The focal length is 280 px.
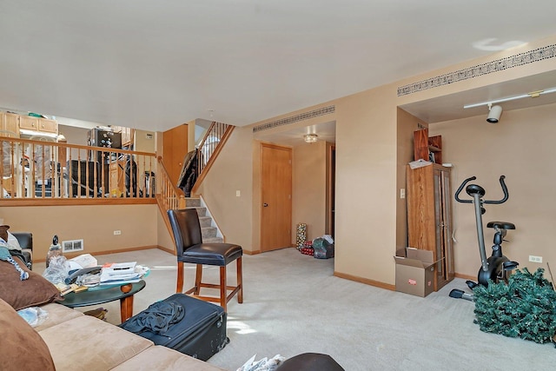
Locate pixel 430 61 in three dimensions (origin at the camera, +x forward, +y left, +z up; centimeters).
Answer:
(283, -155, 126)

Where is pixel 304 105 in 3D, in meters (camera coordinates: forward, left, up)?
(4.21, -0.40, 1.21)

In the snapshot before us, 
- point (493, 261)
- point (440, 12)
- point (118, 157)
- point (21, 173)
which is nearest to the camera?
point (440, 12)

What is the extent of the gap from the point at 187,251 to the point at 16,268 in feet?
3.80

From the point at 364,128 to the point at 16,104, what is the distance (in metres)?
4.98

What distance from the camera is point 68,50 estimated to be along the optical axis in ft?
8.55

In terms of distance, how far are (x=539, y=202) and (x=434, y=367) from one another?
2676 millimetres

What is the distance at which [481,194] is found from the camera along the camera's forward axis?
9.70 feet

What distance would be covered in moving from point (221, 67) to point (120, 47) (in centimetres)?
93

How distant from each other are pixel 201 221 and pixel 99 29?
4.15 meters

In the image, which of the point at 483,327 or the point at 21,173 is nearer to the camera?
the point at 483,327

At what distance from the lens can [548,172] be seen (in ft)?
10.6

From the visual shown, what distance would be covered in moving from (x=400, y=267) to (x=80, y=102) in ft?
16.3

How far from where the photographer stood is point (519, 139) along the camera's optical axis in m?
3.41

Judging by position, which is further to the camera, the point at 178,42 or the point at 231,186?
the point at 231,186

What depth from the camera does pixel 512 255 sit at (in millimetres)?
3465

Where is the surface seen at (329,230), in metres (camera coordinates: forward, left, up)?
(5.64, -1.05, -0.91)

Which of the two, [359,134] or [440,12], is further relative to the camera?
[359,134]

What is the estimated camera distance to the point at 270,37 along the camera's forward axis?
93.7 inches

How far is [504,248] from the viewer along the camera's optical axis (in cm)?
353

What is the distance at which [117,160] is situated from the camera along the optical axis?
6.07 meters

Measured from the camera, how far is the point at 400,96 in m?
3.34

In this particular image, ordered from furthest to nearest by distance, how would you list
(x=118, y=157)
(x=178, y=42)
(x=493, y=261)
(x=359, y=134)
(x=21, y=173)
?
(x=118, y=157) → (x=21, y=173) → (x=359, y=134) → (x=493, y=261) → (x=178, y=42)
